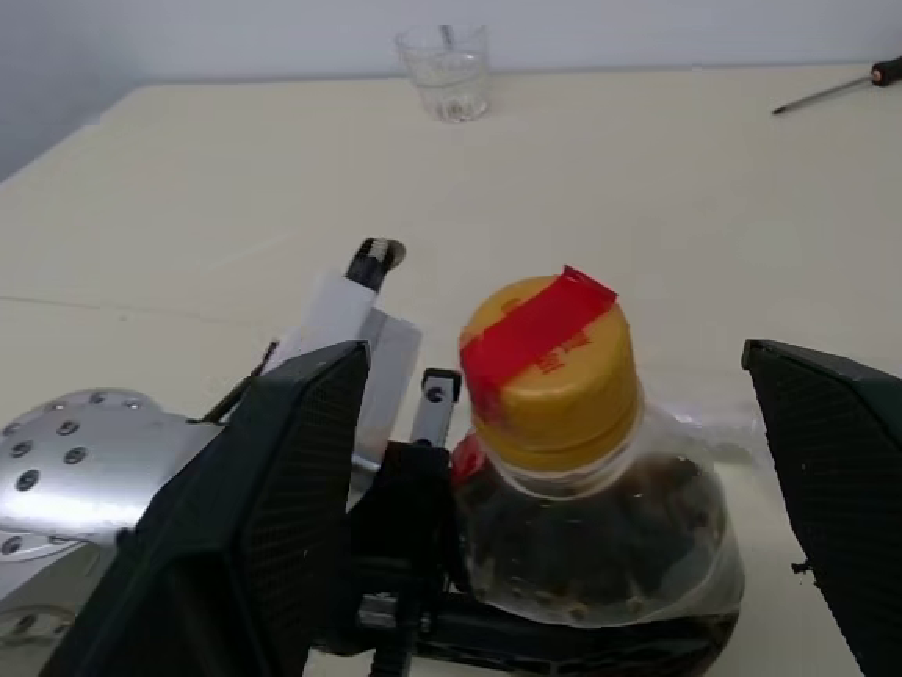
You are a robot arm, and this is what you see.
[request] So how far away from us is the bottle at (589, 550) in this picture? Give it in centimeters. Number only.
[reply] 11.4
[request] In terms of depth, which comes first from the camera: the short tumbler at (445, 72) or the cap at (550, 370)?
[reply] cap
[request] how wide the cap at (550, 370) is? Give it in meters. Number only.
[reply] 0.026
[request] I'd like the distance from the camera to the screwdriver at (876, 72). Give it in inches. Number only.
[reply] 20.8
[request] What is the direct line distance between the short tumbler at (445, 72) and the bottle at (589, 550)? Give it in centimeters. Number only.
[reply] 52.5
